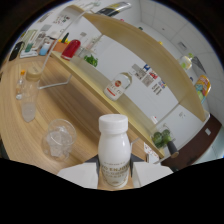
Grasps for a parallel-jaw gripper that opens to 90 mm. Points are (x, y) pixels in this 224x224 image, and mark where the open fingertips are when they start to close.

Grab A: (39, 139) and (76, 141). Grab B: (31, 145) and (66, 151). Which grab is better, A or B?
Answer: A

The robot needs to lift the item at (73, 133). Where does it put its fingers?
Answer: [[41, 130], [75, 150]]

